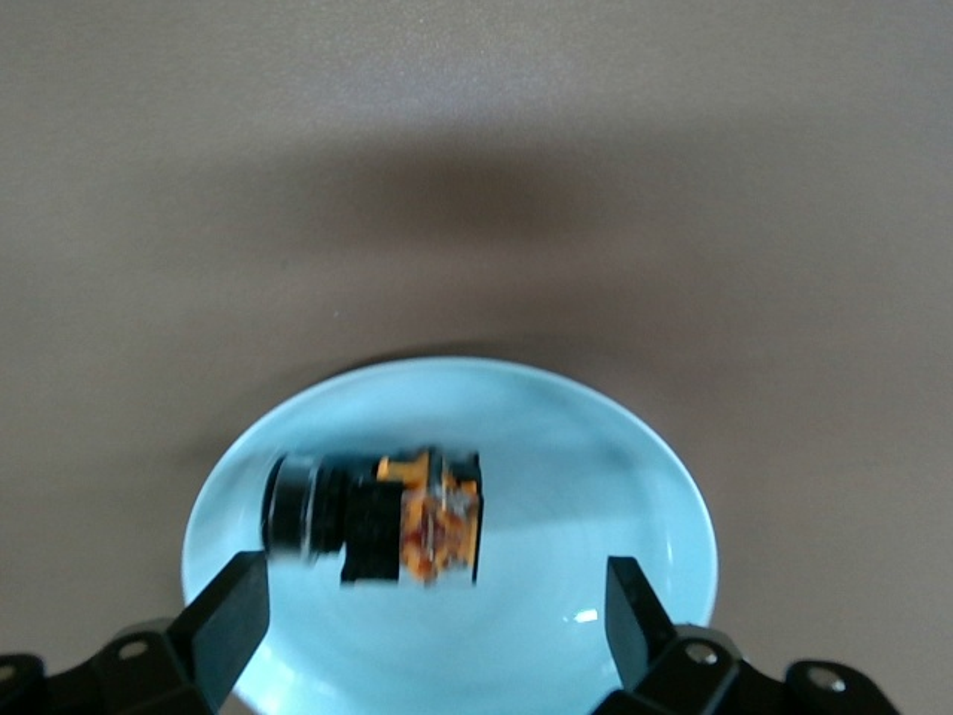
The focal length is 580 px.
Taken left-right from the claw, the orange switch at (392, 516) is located 1.6 cm to the left.
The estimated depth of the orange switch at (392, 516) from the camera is 17.7 cm.
